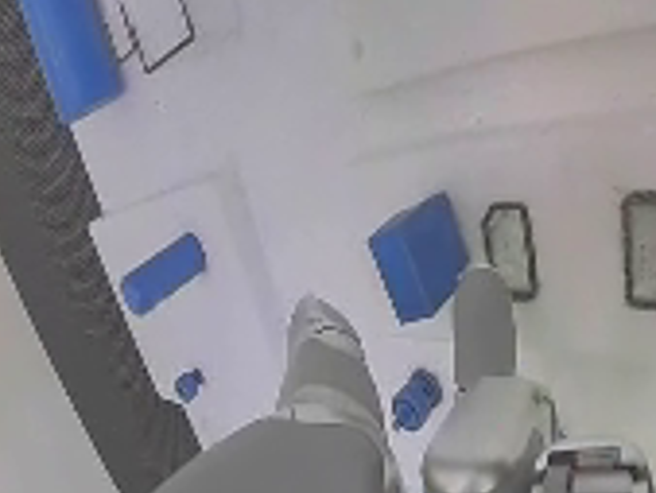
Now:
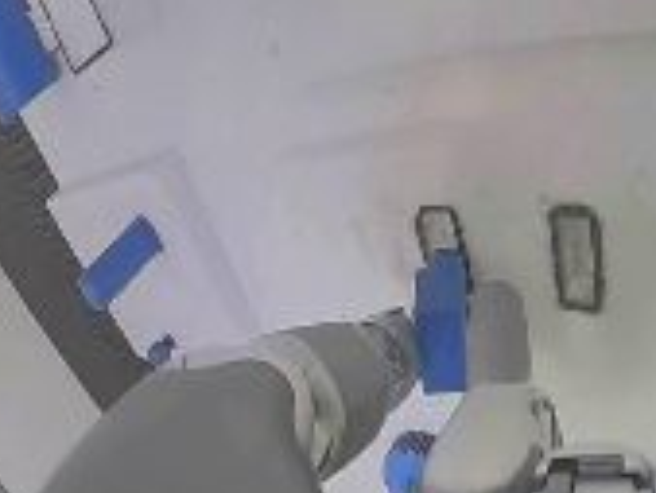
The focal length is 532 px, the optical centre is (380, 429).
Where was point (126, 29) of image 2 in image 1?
[207, 30]
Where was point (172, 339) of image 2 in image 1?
[200, 372]
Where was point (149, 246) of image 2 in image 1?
[192, 263]
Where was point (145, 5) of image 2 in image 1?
[228, 9]
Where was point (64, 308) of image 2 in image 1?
[86, 353]
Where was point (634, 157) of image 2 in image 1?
out of view
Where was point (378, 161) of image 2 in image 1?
[451, 161]
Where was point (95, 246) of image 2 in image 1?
[133, 262]
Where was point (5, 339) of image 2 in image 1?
[17, 397]
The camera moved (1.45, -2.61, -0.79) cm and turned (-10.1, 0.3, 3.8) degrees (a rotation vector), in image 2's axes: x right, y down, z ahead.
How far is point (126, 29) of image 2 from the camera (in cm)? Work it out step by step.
Match in image 1: (207, 30)
Lens distortion: too large to triangulate
Estimated depth: about 13.6 cm
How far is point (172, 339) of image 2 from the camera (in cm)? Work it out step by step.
Match in image 1: (200, 372)
Lens distortion: too large to triangulate
Estimated depth: about 27.7 cm
